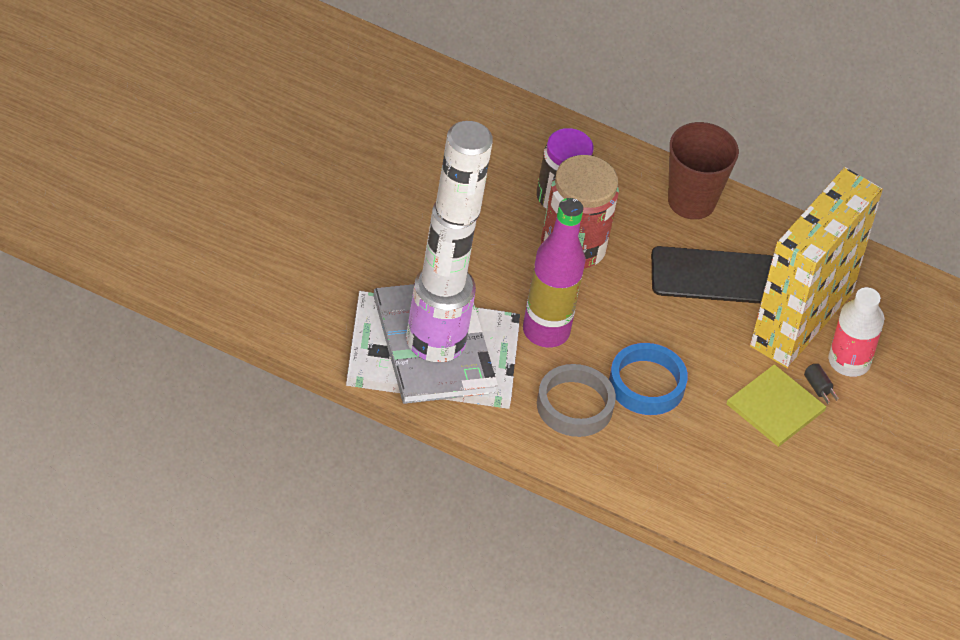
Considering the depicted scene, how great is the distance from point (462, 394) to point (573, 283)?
0.191m

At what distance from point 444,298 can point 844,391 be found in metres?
0.534

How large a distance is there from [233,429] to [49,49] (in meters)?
0.737

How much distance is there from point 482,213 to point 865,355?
1.715 ft

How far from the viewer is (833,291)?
204.32 inches

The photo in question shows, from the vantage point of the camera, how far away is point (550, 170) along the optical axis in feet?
17.250

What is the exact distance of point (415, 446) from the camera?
232.57 inches

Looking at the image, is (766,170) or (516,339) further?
(766,170)

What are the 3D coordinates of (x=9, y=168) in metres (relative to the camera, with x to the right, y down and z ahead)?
(-0.592, -0.191, 5.256)

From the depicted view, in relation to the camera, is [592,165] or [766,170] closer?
[592,165]

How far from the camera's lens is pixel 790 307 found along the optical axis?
5.118 meters

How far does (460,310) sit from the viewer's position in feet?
16.477

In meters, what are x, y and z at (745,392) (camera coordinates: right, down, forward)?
(0.327, 0.089, 5.152)

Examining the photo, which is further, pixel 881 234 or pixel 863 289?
pixel 881 234

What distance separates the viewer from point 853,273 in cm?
523.1

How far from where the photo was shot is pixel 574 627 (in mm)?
5739

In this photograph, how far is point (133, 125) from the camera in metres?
5.326
